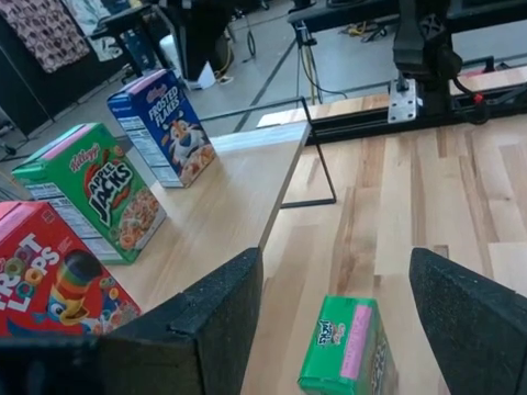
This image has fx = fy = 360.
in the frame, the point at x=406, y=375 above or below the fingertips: below
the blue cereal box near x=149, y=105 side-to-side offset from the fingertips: 18.1 centimeters left
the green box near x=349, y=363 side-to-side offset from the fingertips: 1.9 centimeters right
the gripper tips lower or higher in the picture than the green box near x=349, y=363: higher
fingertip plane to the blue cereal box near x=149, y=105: 30.2 centimeters
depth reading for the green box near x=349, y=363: 23.1 centimeters
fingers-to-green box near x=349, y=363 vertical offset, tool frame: 12.3 centimeters down
